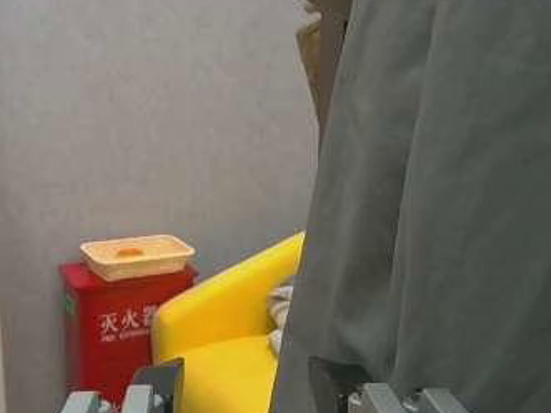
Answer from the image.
real distance the yellow seat at 232,337 to the point at 185,297: 0.17 m
